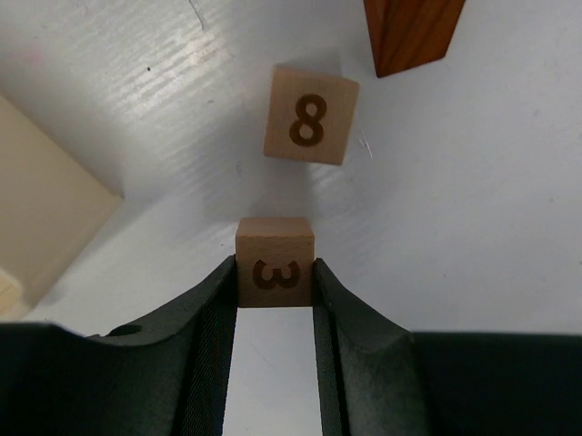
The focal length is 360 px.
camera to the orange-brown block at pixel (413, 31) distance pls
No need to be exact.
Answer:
approx. 13 centimeters
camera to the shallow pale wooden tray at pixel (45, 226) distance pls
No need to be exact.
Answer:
approx. 12 centimeters
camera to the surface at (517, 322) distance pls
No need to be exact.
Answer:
approx. 21 centimeters
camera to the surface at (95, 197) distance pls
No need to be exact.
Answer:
approx. 15 centimeters
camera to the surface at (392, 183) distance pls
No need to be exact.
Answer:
approx. 17 centimeters
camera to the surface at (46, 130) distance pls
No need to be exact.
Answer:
approx. 15 centimeters
